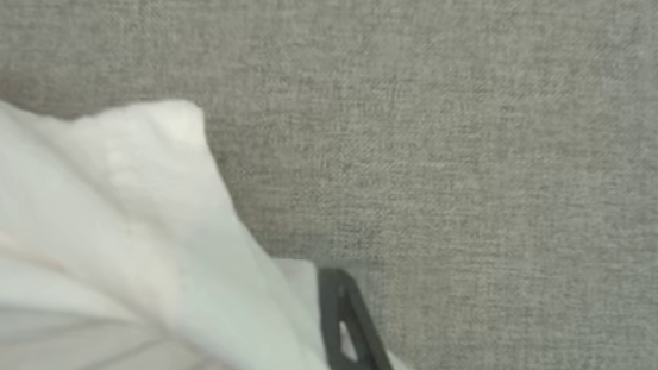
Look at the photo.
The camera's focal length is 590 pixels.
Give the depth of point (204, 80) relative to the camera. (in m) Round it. Estimated at 0.13 m.
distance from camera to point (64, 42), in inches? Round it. 5 in from the camera.
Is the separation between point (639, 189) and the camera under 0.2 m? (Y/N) Y.
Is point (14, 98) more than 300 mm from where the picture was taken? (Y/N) N.
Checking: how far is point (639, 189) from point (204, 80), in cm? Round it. approx 10 cm
